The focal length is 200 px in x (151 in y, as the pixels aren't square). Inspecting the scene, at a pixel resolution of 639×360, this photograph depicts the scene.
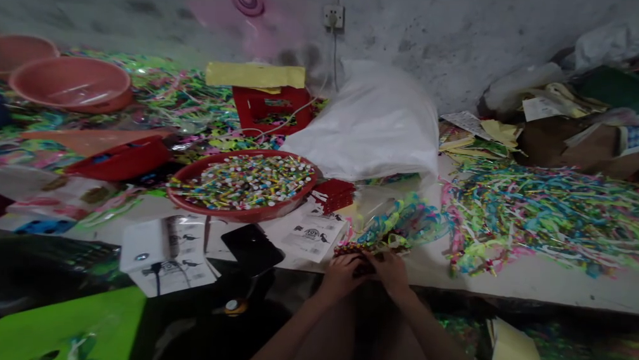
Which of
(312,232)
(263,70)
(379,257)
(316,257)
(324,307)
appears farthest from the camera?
(263,70)

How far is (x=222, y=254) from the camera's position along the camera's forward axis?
0.51 metres

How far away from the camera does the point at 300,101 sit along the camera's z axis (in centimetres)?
84.9

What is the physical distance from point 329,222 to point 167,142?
2.403ft

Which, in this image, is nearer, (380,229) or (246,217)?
(380,229)

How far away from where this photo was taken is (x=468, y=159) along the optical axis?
2.922 ft

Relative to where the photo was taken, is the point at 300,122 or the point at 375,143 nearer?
the point at 375,143

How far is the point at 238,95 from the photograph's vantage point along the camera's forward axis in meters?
0.83

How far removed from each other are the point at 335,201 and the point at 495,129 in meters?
1.05

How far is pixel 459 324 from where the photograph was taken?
0.57 metres

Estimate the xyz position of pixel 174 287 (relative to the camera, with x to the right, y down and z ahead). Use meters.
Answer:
(-0.324, 0.331, 0.526)

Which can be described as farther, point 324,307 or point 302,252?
point 302,252

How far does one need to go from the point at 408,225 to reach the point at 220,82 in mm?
816

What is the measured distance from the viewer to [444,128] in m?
1.00

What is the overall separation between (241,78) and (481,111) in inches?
48.70

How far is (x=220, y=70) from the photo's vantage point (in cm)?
76.1

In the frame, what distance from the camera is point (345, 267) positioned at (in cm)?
40.3

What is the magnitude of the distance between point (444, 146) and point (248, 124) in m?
0.92

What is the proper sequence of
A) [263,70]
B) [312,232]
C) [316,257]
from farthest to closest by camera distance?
[263,70]
[312,232]
[316,257]

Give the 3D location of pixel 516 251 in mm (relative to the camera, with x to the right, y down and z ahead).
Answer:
(565, 274, 453)

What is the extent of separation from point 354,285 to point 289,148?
0.59 m

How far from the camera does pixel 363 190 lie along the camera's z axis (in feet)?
2.22

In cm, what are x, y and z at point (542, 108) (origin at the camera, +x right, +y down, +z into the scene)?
(87.8, -38.5, 64.3)
